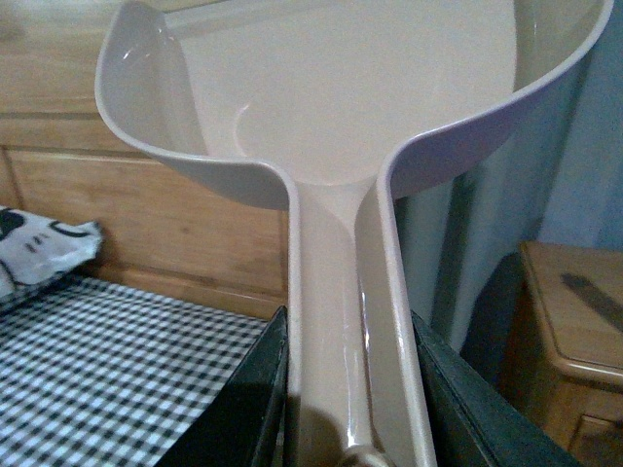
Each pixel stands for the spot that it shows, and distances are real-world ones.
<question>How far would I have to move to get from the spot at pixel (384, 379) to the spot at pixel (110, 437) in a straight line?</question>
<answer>Close to 0.516m.</answer>
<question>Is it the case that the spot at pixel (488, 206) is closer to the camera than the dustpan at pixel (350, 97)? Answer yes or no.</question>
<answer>no</answer>
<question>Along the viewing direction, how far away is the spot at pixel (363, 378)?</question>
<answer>I'd say 0.090m.</answer>
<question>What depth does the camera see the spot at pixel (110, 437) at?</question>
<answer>Maybe 0.472m.</answer>
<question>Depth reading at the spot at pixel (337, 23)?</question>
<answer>0.214m.</answer>
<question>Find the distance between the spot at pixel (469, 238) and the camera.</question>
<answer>The depth is 0.728m.</answer>
